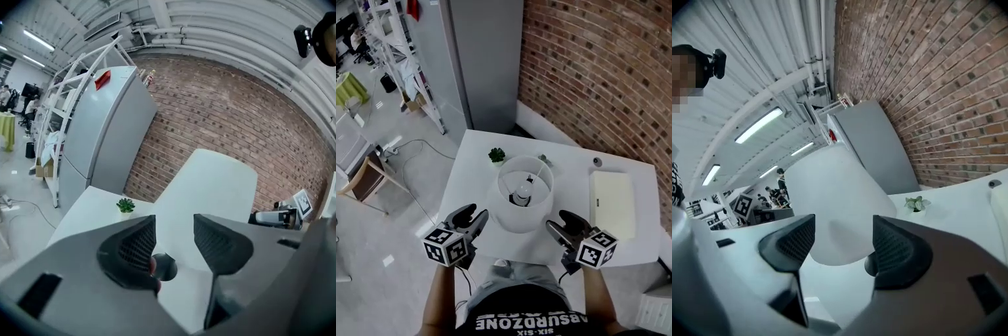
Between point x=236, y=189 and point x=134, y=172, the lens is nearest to point x=236, y=189.
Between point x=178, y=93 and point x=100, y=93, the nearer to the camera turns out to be point x=100, y=93.
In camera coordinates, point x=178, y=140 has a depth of 106 cm.
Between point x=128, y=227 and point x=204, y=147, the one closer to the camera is point x=128, y=227.
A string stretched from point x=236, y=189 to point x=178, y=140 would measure 98 cm.
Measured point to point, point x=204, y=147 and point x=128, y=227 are 104 cm apart.
